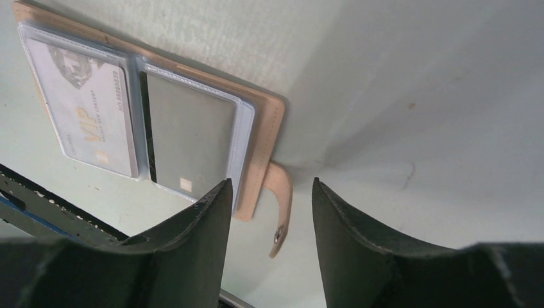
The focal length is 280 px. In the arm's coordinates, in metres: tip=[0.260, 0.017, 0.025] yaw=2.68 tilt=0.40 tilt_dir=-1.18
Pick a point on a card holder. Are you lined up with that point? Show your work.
Card holder: pixel (264, 138)
Where the gripper would land: (280, 166)
Offset right in the picture ≈ -0.010 m
Offset up in the picture ≈ 0.017 m
Picture right, in the arm's axes = (cos(yaw), sin(yaw)) = (cos(2.68), sin(2.68)) = (-0.895, 0.445)
Picture up, in the arm's axes = (-sin(yaw), cos(yaw)) = (-0.445, -0.895)
Move = offset right × picture right + offset up × picture up = -0.010 × (-0.895, 0.445) + 0.017 × (-0.445, -0.895) = (0.001, -0.020) m
Goal = tip + move = (0.260, 0.017) + (0.001, -0.020) = (0.261, -0.003) m
Distance to move = √(0.001² + (-0.020)²) = 0.02002 m
Lined up (within 0.02 m)? 0.02002 ≥ 0.02, so no
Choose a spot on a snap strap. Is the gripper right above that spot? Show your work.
Snap strap: pixel (283, 182)
Where the gripper would land: (280, 166)
Offset right in the picture ≈ 0.002 m
Offset up in the picture ≈ -0.013 m
Picture right, in the arm's axes = (cos(yaw), sin(yaw)) = (cos(2.68), sin(2.68)) = (-0.895, 0.445)
Picture up, in the arm's axes = (-sin(yaw), cos(yaw)) = (-0.445, -0.895)
Move = offset right × picture right + offset up × picture up = 0.002 × (-0.895, 0.445) + (-0.013) × (-0.445, -0.895) = (0.004, 0.013) m
Goal = tip + move = (0.260, 0.017) + (0.004, 0.013) = (0.264, 0.030) m
Distance to move = √(0.004² + 0.013²) = 0.014 m
Lined up (within 0.02 m)? 0.014 < 0.02, so yes
